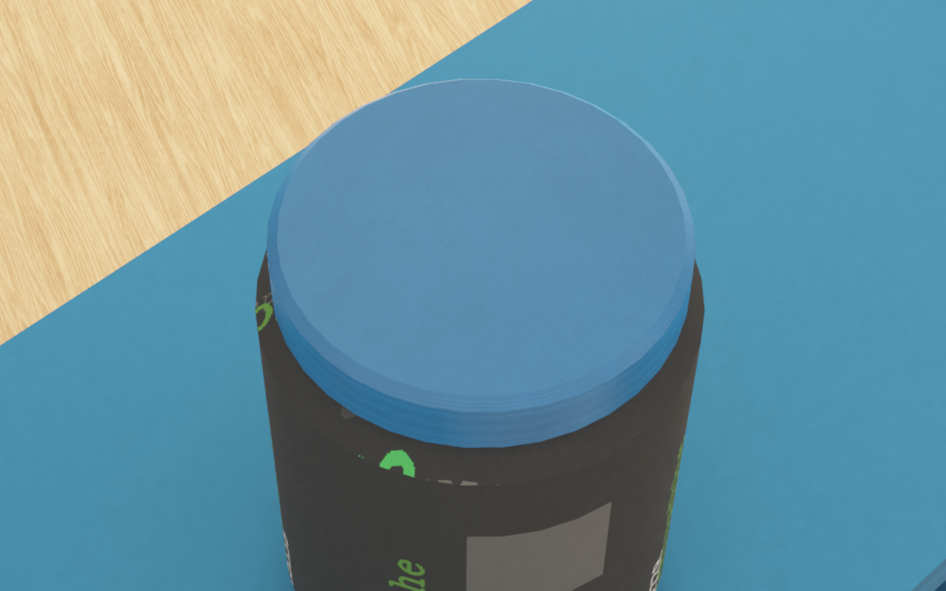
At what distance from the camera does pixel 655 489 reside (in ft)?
1.28

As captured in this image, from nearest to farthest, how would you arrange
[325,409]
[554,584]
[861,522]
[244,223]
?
[325,409] < [554,584] < [861,522] < [244,223]

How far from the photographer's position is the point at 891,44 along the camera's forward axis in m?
0.55

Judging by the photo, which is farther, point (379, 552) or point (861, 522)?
point (861, 522)

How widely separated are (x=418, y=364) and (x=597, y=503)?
1.92 inches

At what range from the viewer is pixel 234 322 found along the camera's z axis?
494 mm

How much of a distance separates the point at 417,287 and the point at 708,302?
156mm

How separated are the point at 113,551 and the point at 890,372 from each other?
18.8cm

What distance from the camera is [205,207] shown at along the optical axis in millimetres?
2670

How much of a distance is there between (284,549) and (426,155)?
119 millimetres

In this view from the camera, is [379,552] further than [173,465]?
No

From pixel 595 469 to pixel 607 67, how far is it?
20.7 cm

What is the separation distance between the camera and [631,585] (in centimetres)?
41.5

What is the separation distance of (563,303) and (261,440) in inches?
5.41

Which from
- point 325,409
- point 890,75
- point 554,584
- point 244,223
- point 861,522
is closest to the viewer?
point 325,409

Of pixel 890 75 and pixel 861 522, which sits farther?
pixel 890 75

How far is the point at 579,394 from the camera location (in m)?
0.35

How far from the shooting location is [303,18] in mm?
2883

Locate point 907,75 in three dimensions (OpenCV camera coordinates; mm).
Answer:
(117, -59, 547)

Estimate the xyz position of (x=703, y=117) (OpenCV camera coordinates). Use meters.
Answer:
(0.061, -0.047, 0.537)

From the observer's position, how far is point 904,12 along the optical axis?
56.1 centimetres

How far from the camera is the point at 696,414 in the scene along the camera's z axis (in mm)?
479

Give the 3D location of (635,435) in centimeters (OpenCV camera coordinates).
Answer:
(2.9, 2.5, 36.4)
